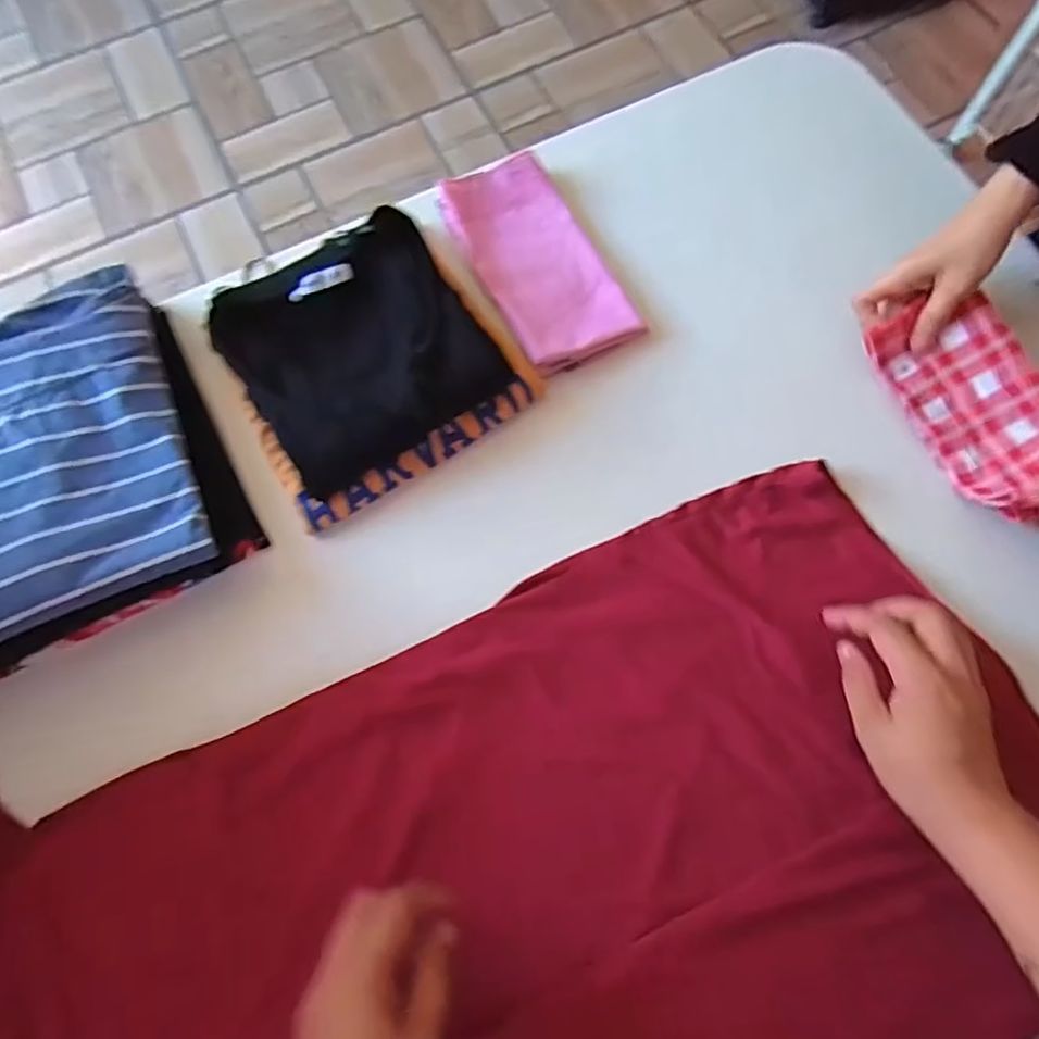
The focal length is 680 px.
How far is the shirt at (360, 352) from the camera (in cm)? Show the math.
Edges: (256, 414), (455, 288)
Physical size ~ 18.0 cm
Size in pixels = sqrt((455 - 256)**2 + (414 - 288)**2) = 236 px
Depth = focal length * physical size / size in pixels = 680 * 18.0 / 236 = 51.9 cm
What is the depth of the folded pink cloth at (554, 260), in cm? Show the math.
Edges: (477, 171), (594, 355)
Physical size ~ 18.3 cm
Size in pixels = sqrt((594 - 477)**2 + (355 - 171)**2) = 218 px
Depth = focal length * physical size / size in pixels = 680 * 18.3 / 218 = 57.1 cm
